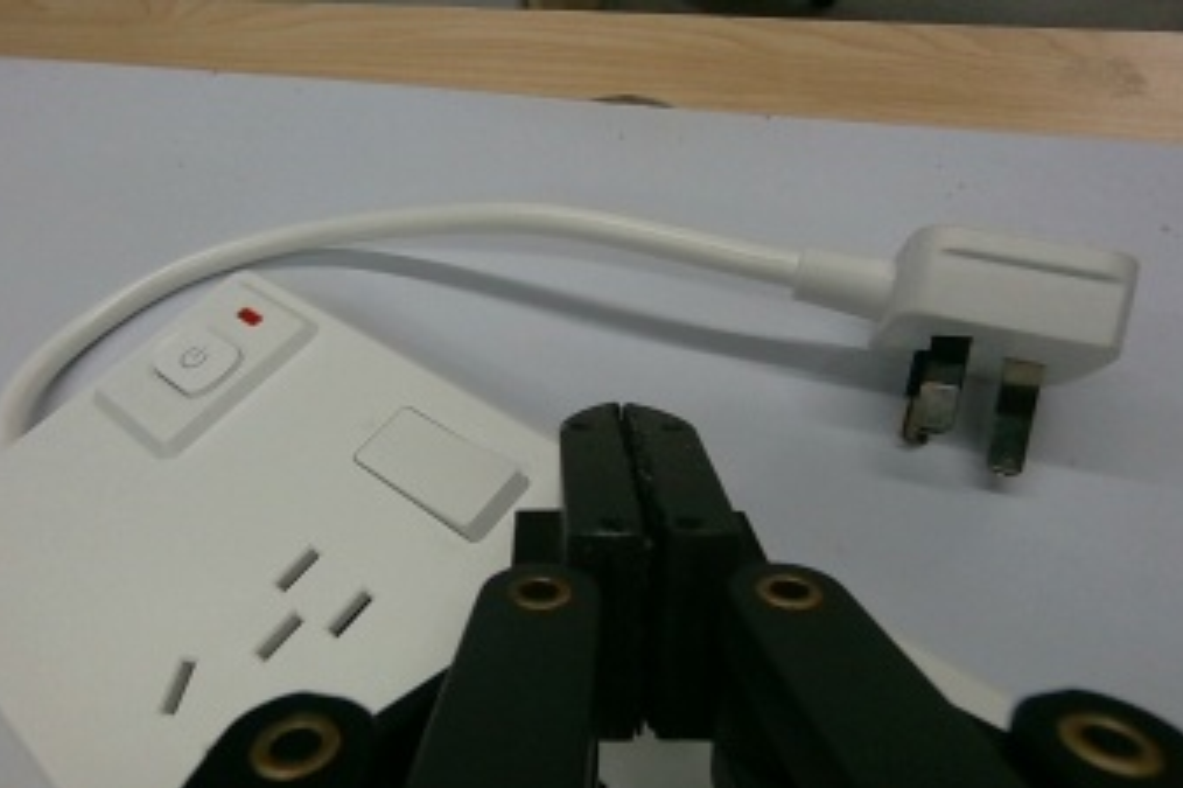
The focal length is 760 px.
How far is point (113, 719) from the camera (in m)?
0.11
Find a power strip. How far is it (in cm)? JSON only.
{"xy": [225, 548], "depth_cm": 12.3}
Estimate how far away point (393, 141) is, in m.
0.23
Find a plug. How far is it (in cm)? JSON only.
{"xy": [1002, 306], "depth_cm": 12.3}
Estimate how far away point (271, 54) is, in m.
0.33
